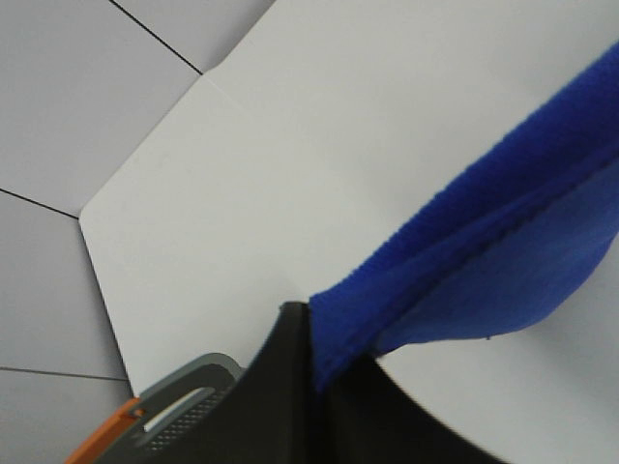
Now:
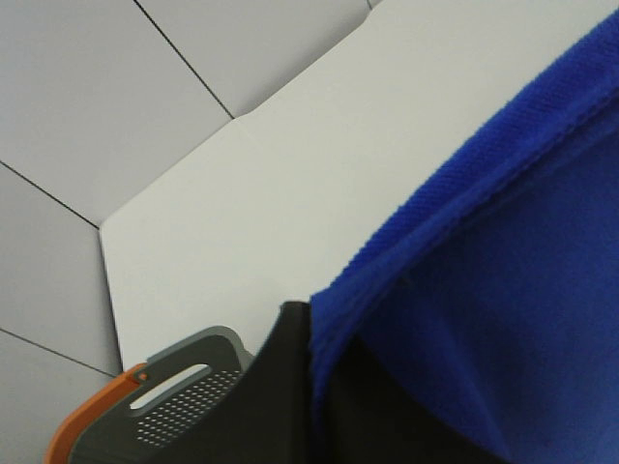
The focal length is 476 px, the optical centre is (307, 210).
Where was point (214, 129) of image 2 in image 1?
[182, 89]
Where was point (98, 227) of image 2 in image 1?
[77, 217]
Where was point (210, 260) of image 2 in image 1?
[201, 244]
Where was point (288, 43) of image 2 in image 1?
out of view
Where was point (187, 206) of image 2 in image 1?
[167, 183]
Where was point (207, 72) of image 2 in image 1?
[161, 26]
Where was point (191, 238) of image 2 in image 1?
[176, 220]
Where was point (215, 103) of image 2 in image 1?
[177, 61]
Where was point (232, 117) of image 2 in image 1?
[200, 73]
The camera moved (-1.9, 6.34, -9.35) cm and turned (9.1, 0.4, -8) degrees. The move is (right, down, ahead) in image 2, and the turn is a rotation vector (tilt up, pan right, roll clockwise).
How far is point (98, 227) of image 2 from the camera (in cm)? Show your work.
Match in image 1: (77, 217)
Lens distortion: small
Without the rotation = (77, 217) rotated by (-9.1, -0.4, 8) degrees = (67, 260)
Disparity in y = 260 − 227 = 33 px
Pixels from centre = 260 − 210 = 50 px
Depth = (focal length × move down − pixels from centre × move ahead) ÷ disparity = (476 × 6.34 − 50 × (-9.35)) ÷ 33 = (3017.84 − (-467.5)) ÷ 33 = 3485.34 ÷ 33 = 105.6 cm
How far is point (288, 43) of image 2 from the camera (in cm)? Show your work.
Match in image 1: out of view, so can't triangulate
Depth ≈ 102.0 cm
